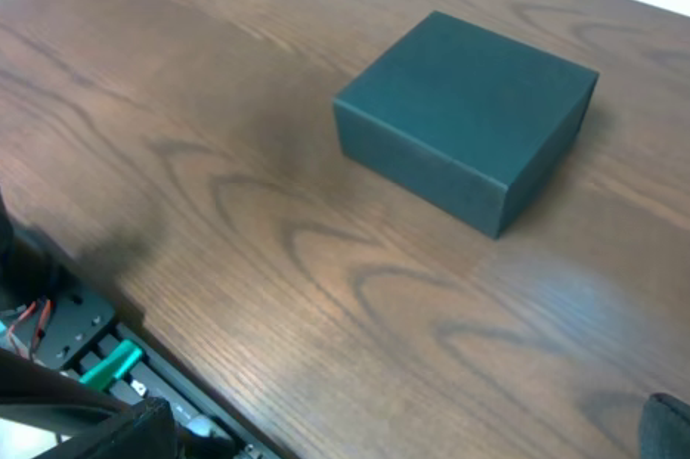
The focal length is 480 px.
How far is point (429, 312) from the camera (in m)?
0.44
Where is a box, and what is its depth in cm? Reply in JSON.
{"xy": [461, 109], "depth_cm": 45.4}
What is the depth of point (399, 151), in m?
0.47
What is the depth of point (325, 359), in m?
0.42
